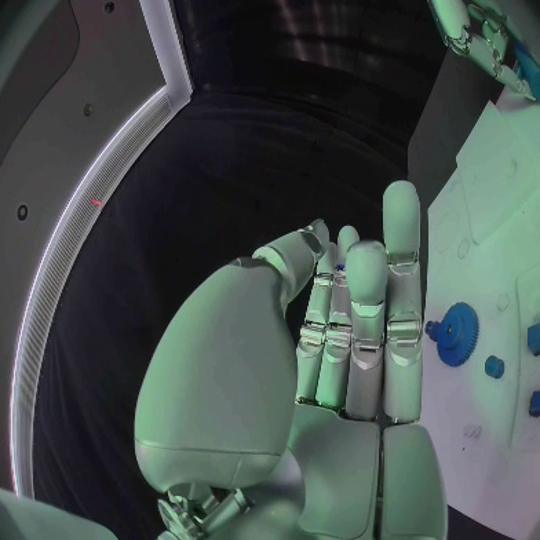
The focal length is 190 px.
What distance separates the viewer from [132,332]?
0.722 metres

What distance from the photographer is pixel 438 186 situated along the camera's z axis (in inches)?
11.40

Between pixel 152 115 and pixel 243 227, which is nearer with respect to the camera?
pixel 243 227

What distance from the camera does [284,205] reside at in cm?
77.9

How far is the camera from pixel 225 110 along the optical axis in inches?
42.69

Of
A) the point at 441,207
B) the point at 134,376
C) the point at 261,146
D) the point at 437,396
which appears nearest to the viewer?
the point at 437,396

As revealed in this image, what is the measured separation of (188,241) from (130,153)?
1.011 meters

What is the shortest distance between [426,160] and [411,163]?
160mm

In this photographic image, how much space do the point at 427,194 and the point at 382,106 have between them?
75.4 cm

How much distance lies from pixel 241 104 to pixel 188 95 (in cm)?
54.6

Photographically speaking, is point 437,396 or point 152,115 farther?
point 152,115

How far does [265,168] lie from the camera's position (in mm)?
860

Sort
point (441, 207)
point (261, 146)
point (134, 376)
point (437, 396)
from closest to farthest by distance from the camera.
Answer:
point (437, 396) → point (441, 207) → point (134, 376) → point (261, 146)

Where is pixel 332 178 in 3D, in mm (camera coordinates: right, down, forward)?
(278, -337, 788)

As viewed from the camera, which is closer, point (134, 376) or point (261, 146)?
point (134, 376)

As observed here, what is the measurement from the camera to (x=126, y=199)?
3.372 feet

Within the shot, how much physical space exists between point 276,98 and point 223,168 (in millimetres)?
554

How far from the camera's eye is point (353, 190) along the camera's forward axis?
2.472 feet

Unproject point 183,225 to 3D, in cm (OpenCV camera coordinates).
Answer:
(-41.1, -17.7, 84.3)

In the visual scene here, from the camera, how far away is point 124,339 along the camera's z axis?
71.7 centimetres

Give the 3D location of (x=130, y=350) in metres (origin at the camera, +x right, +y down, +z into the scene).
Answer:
(-0.655, 0.281, 0.697)

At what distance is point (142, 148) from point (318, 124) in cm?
128.0

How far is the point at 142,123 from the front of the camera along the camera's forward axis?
3.598 ft
